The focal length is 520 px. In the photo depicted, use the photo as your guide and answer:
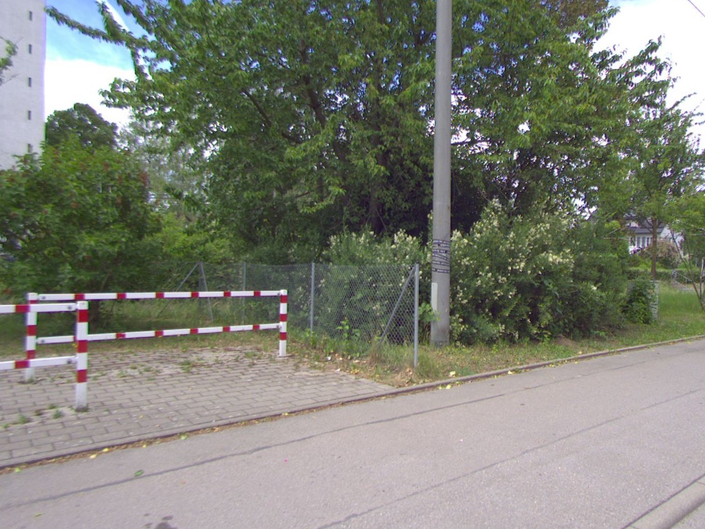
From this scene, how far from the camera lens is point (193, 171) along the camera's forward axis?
49.6 feet

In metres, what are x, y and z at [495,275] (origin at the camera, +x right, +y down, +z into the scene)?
(2.39, 0.17, 8.48)

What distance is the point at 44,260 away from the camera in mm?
9726

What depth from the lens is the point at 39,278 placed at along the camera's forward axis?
8157 mm

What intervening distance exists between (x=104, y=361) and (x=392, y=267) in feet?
13.5

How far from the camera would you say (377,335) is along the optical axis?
8.37 m

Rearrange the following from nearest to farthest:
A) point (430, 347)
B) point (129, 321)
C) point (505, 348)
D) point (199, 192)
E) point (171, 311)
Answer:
point (430, 347)
point (505, 348)
point (129, 321)
point (171, 311)
point (199, 192)

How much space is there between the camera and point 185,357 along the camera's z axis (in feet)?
23.9

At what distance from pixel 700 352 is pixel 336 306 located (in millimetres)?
6387

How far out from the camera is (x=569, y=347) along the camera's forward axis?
8467mm

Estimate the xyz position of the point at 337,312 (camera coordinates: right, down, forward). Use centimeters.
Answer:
(-23, 77, 865)

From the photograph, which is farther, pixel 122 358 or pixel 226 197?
pixel 226 197

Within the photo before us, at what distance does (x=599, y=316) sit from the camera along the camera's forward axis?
980cm

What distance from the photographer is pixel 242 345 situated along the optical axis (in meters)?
8.39

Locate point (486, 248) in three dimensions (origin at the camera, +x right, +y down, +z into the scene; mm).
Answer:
(2249, -259, 8509)

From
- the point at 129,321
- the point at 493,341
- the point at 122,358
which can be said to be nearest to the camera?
the point at 122,358

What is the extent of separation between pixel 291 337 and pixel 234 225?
170 inches

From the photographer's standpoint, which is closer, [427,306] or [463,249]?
[427,306]

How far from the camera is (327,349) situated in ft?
24.9

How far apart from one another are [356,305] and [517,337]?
3030mm

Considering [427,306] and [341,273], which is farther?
[341,273]

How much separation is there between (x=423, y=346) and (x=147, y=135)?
22.4 feet

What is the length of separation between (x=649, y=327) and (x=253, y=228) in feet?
31.8
